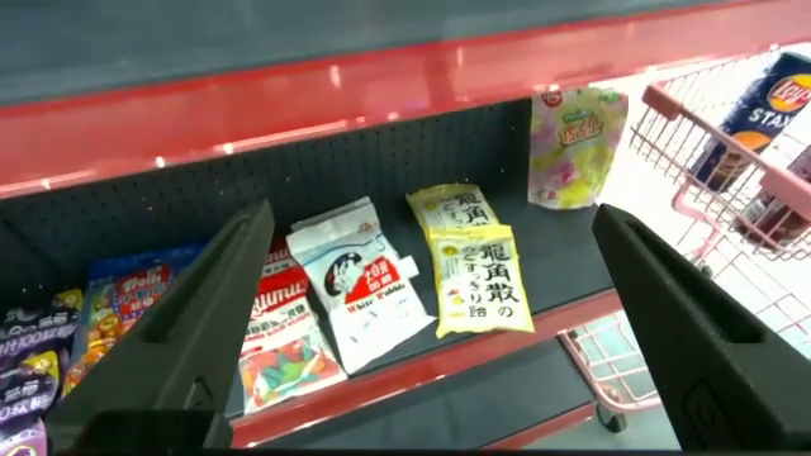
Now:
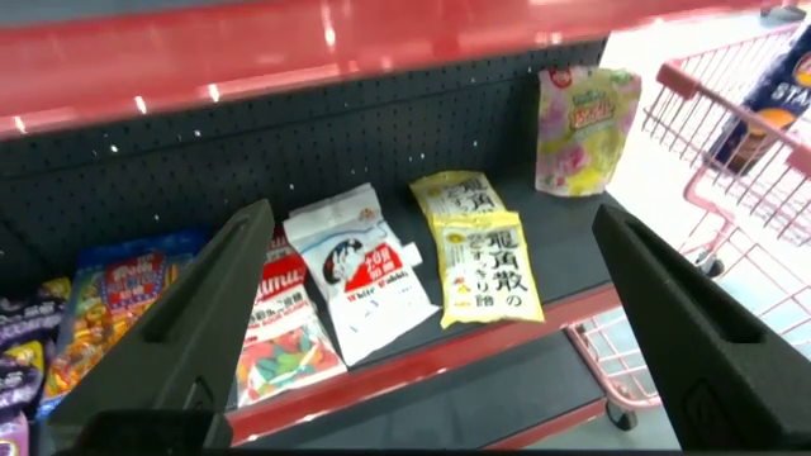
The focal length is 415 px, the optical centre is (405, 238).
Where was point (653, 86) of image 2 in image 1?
[639, 106]
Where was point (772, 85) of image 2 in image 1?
[749, 108]
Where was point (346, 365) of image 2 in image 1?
[347, 373]
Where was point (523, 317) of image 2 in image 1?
[514, 327]
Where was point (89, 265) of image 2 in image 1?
[100, 277]
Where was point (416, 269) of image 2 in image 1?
[412, 280]
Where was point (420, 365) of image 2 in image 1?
[418, 372]
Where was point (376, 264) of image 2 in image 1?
[375, 276]
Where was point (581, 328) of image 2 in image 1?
[572, 334]
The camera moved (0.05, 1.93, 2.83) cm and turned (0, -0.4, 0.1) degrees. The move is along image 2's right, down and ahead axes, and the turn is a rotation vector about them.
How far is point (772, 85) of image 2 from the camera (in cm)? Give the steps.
Match in image 1: (749, 108)
Lens distortion: small
Without the rotation = (749, 108) rotated by (0, 0.4, -0.1) degrees = (754, 107)
Shift in y = 107 - 85 = 22 px
Pixels from centre = 107 - 238 = -131 px
Depth = (focal length × move down - pixels from centre × move ahead) / shift = (415 × 1.93 - (-131) × 2.83) / 22 = (800.95 - (-370.73)) / 22 = 1171.68 / 22 = 53.3 cm
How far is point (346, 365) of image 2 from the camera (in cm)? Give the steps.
Match in image 1: (347, 373)
Lens distortion: small
Without the rotation = (347, 373) rotated by (0, 0.4, -0.1) degrees = (350, 373)
Shift in y = 373 - 365 = 8 px, too small to triangulate
Depth by eye ≈ 50.0 cm
